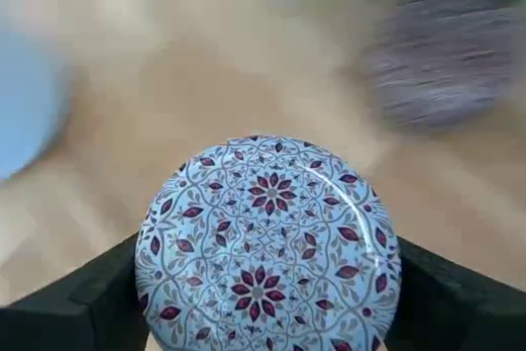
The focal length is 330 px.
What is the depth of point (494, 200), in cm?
16.1
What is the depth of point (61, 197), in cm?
23.4
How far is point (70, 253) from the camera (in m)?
0.22
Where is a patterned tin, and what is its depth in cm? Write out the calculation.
Location: (268, 254)
Edges: (135, 249), (398, 249)
Span in pixels = 398 - 135 = 263 px
True span: about 5.8 cm
Distance from the camera = focal length * true span / span in pixels = 330 * 5.8 / 263 = 7.3 cm
